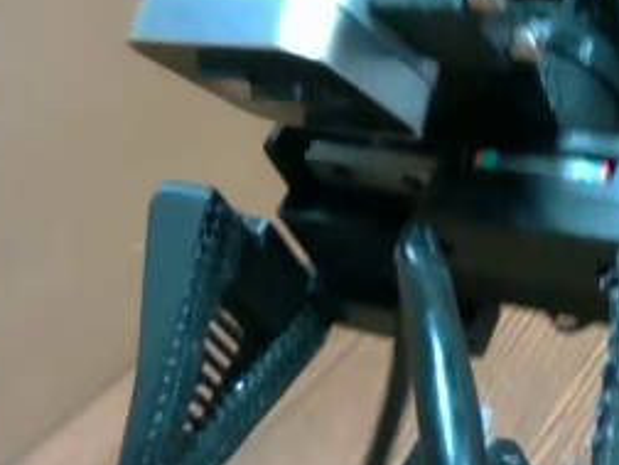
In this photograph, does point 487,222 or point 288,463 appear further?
point 288,463

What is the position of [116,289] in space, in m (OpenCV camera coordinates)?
(-0.168, 0.050, 0.775)

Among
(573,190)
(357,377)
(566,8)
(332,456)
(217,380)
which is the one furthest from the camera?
(357,377)

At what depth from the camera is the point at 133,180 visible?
75.2 cm

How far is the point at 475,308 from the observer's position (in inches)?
8.02

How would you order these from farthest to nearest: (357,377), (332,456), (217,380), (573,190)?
(357,377) > (332,456) > (217,380) > (573,190)

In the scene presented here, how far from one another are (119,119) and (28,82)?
0.09 metres

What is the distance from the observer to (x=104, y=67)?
2.277ft

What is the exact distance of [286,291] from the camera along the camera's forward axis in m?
0.22

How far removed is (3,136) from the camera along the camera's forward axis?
2.134 ft

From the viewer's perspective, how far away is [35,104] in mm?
662

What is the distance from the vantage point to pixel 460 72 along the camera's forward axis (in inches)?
5.68

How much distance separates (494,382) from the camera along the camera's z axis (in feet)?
2.32

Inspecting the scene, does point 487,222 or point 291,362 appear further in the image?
point 291,362

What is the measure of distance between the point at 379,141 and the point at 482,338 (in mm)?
62

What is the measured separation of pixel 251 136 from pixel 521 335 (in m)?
0.34

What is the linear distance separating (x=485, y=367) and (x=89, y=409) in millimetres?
356

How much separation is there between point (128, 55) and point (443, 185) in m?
0.58

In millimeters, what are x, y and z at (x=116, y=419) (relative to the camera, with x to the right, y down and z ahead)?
(-163, 163, 762)

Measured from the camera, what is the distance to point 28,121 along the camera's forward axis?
661mm

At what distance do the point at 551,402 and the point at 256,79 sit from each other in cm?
60.7

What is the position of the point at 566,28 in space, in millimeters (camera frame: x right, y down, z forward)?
(62, -49, 184)
